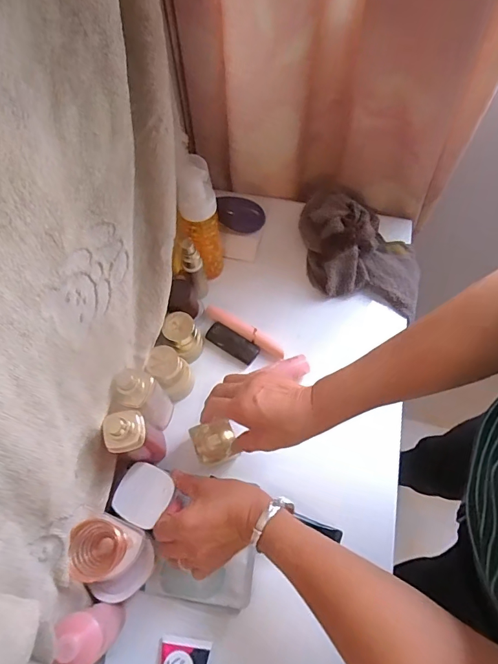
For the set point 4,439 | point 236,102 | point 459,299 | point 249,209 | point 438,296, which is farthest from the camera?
point 438,296

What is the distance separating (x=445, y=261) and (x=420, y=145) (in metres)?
0.265

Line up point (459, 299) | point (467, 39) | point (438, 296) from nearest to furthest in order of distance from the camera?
point (459, 299)
point (467, 39)
point (438, 296)

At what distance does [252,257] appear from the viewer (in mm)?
610

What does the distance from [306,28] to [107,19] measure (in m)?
0.312

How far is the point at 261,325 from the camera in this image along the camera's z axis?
58.0 cm

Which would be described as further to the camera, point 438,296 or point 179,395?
point 438,296

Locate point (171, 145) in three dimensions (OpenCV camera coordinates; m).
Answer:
(-0.070, -0.168, 0.368)

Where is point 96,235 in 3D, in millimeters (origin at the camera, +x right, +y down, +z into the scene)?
(-116, -73, 310)

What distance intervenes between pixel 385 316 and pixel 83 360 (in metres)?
0.410

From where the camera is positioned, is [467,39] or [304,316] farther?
[304,316]

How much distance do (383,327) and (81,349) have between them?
0.407 m

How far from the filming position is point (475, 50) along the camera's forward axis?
16.56 inches

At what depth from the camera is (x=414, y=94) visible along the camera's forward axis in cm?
48.5

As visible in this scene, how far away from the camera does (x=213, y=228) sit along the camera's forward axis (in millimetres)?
513

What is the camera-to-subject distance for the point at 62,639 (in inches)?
12.63

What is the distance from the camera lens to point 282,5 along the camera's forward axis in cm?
42.8

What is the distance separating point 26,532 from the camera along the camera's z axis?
0.994 ft

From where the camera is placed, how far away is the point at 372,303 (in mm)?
580

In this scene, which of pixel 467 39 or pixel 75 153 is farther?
pixel 467 39

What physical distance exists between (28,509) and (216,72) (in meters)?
0.500

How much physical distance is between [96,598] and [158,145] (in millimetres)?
438

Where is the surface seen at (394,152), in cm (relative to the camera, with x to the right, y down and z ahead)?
(20.1, -24.8, 56.4)
